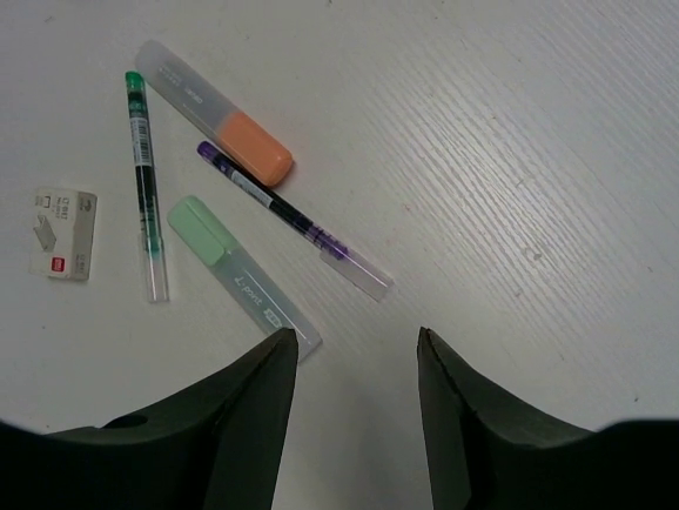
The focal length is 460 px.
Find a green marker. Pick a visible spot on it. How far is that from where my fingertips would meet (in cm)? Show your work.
Where the fingertips would meet: pixel (356, 340), depth ≈ 14.9 cm
Green marker: pixel (153, 247), depth ≈ 28.1 cm
Forward = object depth - fingertip depth = 28.1 - 14.9 = 13.2 cm
Right of the fingertips ≈ -13.0 cm
Down from the fingertips ≈ -4.2 cm
Distance = sqrt(forward^2 + right^2 + down^2) = sqrt(13.2^2 + (-13.0)^2 + (-4.2)^2) = 19.0 cm
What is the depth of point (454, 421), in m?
0.085
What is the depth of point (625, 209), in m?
0.241
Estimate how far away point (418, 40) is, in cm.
25.7
